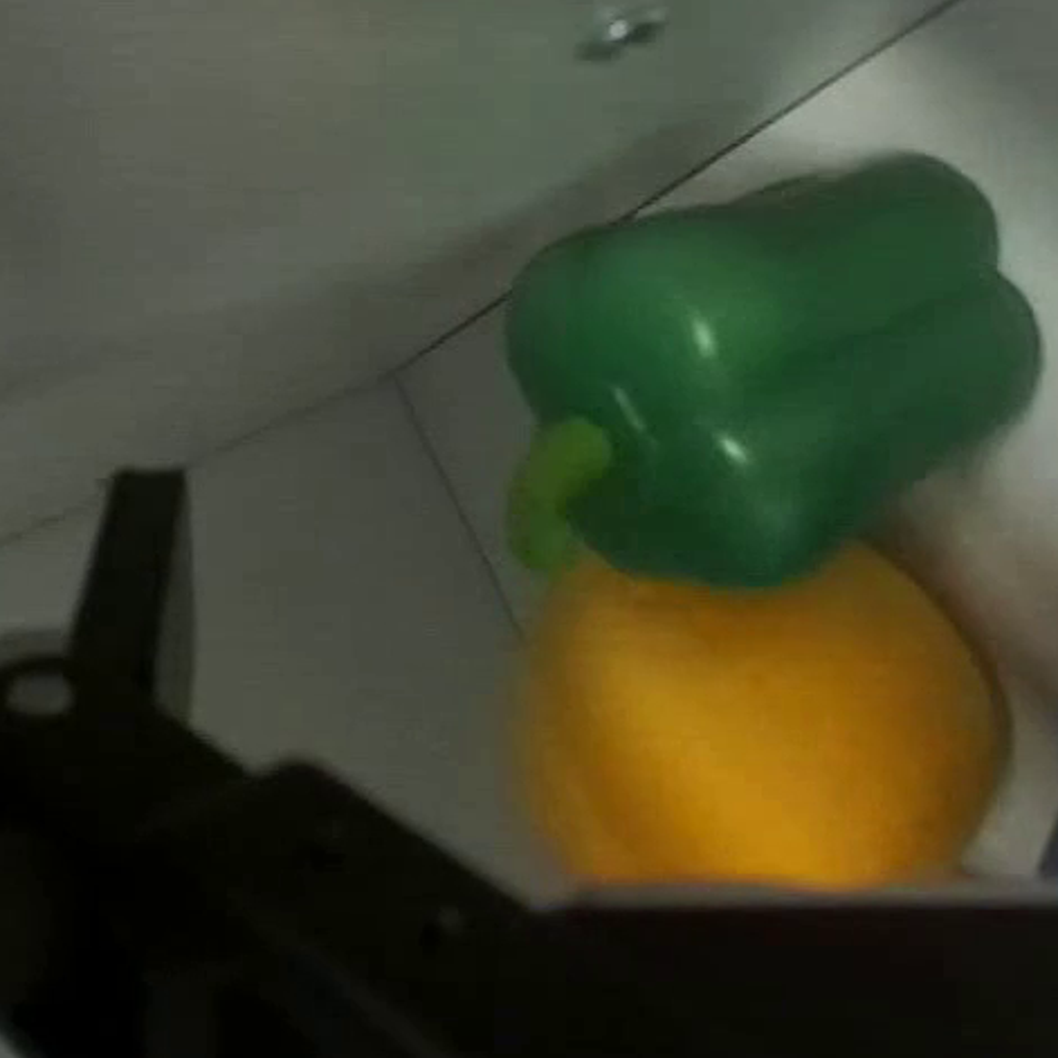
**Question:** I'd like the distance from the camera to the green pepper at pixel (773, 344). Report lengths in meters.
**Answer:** ~0.177 meters.

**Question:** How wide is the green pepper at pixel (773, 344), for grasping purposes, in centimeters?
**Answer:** ~4.1 centimeters.

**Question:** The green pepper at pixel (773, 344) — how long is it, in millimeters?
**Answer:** ~63 millimeters.

